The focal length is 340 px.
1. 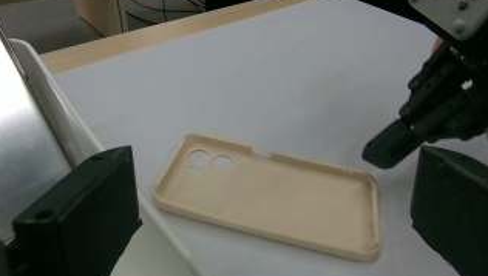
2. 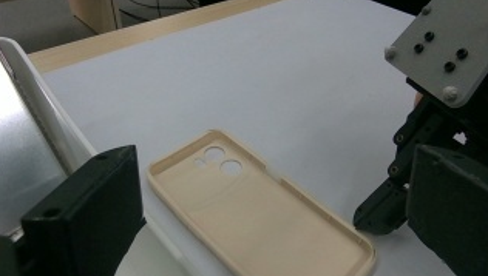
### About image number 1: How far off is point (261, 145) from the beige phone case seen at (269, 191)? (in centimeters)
5.5 cm

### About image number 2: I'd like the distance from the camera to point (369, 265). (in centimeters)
21.8 cm

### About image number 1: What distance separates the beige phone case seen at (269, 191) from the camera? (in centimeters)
26.6 cm

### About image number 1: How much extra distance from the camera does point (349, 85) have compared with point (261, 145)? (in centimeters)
9.5 cm

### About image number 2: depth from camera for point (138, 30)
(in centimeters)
51.3 cm

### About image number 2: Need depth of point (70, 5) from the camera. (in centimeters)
204.2 cm

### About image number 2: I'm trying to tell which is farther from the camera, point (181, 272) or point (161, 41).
Point (161, 41)

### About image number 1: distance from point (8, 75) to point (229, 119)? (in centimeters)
18.1 cm

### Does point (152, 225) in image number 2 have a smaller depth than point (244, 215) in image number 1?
Yes

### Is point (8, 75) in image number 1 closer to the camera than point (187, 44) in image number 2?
Yes

